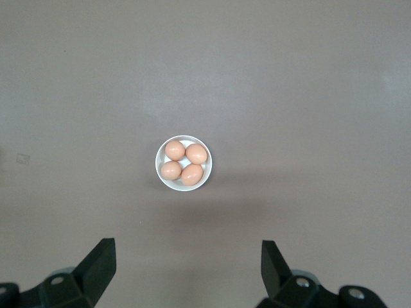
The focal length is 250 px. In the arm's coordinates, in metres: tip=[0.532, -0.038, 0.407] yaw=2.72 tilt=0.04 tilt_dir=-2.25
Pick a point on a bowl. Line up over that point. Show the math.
Bowl: at (159, 164)
Spot straight below the gripper: (198, 169)
Offset right in the image ≈ -0.084 m
Offset up in the image ≈ 0.011 m
Image right, in the arm's axes = (cos(yaw), sin(yaw)) = (cos(2.72), sin(2.72)) = (-0.912, 0.409)
Image up, in the arm's axes = (-sin(yaw), cos(yaw)) = (-0.409, -0.912)
Move = offset right × image right + offset up × image up = -0.084 × (-0.912, 0.409) + 0.011 × (-0.409, -0.912) = (0.072, -0.044) m
Target = tip + move = (0.532, -0.038) + (0.072, -0.044) = (0.604, -0.082) m
Length of the move = √(0.072² + (-0.044)²) = 0.084 m
Lined up before moving (within 0.02 m)? 0.084 ≥ 0.02, so no
